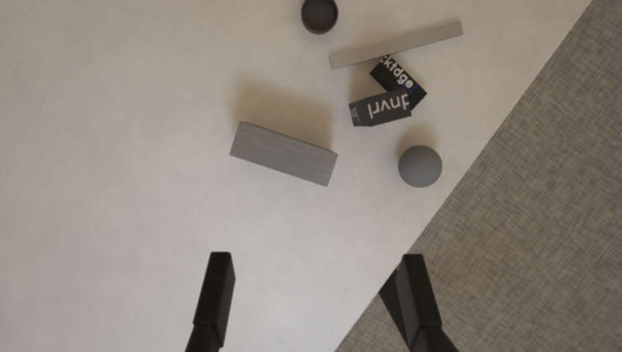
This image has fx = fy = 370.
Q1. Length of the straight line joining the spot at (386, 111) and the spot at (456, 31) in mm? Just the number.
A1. 135

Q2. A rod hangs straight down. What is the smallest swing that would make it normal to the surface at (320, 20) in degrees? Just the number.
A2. 0

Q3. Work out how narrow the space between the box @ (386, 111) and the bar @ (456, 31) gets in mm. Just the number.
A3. 34

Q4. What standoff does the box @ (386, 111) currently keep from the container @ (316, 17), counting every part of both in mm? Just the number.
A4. 66

